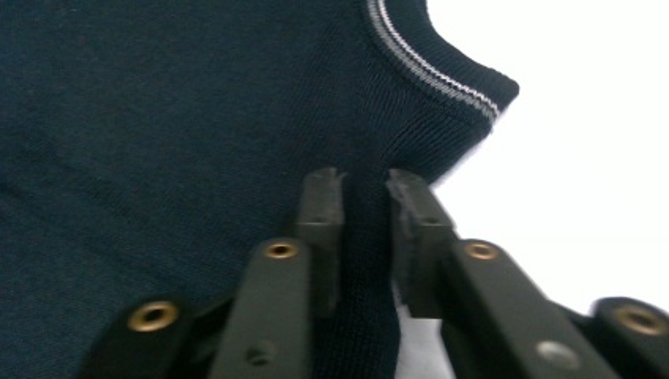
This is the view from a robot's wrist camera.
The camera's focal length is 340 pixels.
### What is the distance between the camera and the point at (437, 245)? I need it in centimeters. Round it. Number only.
8

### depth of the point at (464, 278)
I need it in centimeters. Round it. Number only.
6

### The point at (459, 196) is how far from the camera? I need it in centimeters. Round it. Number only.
11

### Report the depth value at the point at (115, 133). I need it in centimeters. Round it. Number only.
13

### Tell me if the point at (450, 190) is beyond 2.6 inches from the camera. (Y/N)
Y

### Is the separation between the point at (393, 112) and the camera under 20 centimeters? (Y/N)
Y

